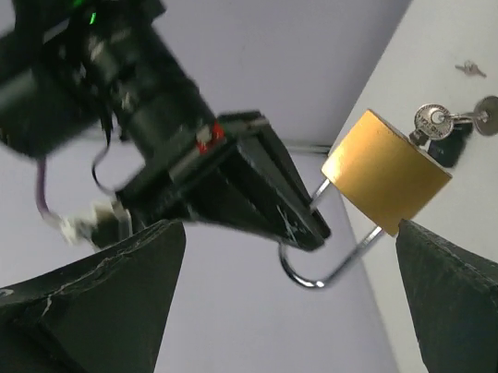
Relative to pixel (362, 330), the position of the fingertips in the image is higher.
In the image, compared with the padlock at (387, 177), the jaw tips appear lower.
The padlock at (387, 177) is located 72 mm from the end effector's fingertips.
